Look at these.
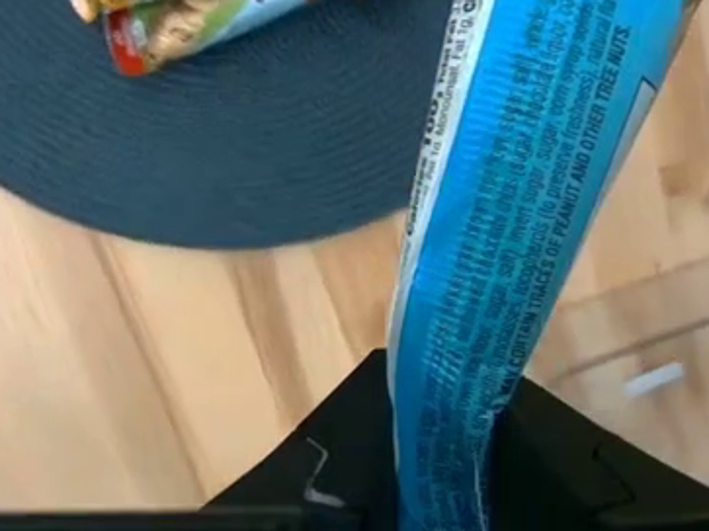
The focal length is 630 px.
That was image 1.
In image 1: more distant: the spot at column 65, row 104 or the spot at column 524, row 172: the spot at column 65, row 104
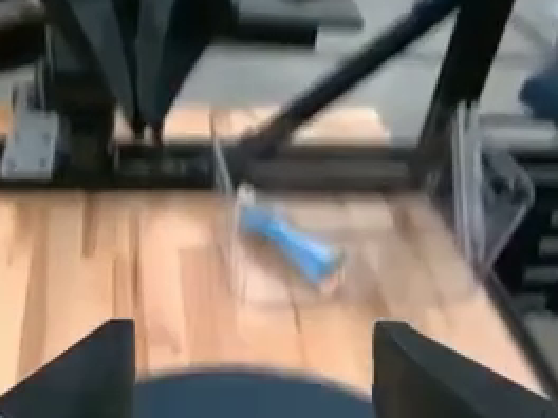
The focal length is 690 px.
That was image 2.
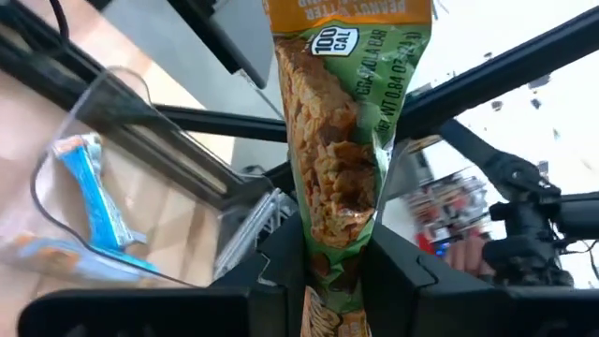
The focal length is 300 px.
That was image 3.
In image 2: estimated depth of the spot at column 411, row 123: 30.6 inches
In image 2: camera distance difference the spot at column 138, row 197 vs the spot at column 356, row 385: 5.8 inches
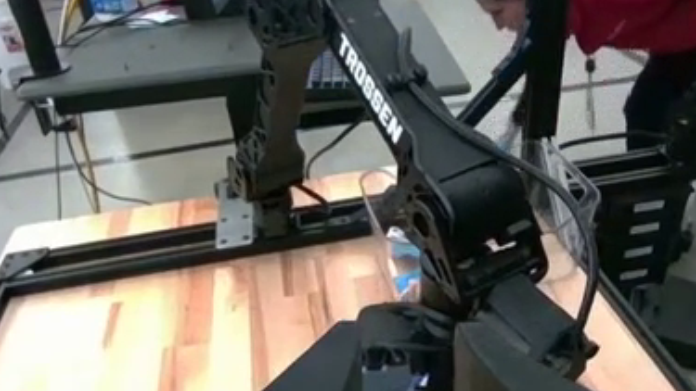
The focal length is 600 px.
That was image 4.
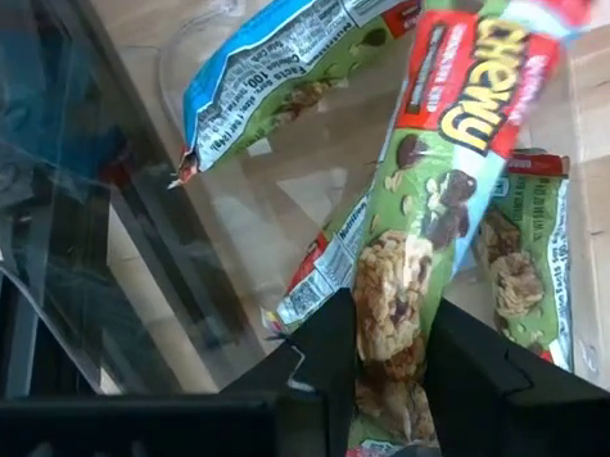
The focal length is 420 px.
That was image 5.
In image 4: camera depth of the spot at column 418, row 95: 16.7 inches
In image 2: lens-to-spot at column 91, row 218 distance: 25.1 inches
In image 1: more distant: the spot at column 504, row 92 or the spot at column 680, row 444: the spot at column 680, row 444
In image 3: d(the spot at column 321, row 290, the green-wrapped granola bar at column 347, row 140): 1.7 inches
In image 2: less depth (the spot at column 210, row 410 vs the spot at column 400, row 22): the spot at column 210, row 410
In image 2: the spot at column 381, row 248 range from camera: 26.3 inches
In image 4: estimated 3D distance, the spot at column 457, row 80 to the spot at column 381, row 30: 26.9 inches
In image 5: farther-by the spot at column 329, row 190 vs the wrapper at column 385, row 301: 3.5 inches
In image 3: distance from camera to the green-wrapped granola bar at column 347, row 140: 2.8 inches
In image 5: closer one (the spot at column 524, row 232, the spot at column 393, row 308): the spot at column 393, row 308
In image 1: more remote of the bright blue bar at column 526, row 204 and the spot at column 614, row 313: the spot at column 614, row 313
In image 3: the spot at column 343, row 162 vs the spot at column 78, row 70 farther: the spot at column 78, row 70
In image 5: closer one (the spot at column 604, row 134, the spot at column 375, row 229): the spot at column 375, row 229
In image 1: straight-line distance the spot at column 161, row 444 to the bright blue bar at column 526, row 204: 12.0 inches
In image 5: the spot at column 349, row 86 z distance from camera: 6.0 inches
